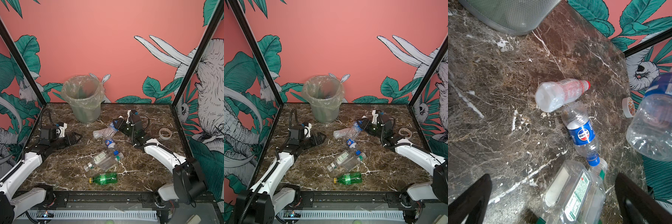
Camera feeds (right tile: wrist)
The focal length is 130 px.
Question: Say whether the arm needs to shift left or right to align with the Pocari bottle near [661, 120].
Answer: Easy: right.

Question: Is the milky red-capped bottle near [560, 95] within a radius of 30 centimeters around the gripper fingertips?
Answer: yes

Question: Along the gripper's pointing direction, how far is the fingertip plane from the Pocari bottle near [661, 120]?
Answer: Still 8.3 centimeters.

